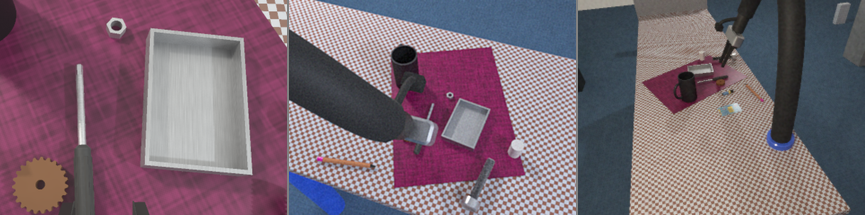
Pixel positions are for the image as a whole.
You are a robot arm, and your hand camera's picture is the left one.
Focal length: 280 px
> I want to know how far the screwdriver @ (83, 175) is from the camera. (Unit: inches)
8.1 inches or so.
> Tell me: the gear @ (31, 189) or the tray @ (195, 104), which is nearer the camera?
The gear, by the look of it.
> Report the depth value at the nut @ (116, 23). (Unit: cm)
It's 26.4 centimeters away.
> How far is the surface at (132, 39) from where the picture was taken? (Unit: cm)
About 26.6 centimeters.
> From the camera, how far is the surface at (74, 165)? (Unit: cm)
That's 21.3 centimeters.
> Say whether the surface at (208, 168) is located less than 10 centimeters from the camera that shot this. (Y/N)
N
